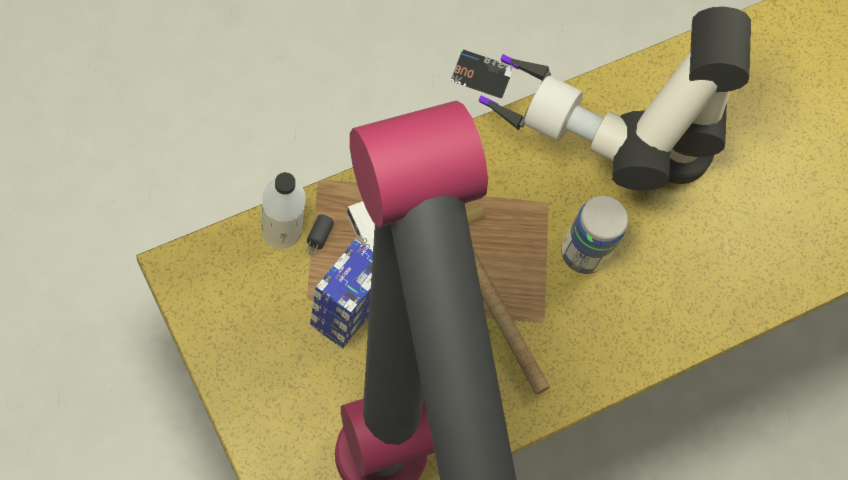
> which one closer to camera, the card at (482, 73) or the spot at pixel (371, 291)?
It looks like the spot at pixel (371, 291) is nearer.
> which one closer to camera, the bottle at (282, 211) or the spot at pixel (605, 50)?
It looks like the bottle at (282, 211) is nearer.
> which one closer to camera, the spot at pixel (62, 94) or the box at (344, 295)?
It looks like the box at (344, 295) is nearer.
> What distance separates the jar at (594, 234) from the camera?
About 226 cm from the camera.
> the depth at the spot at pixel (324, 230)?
234 cm.
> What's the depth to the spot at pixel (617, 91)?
Estimated at 253 cm.
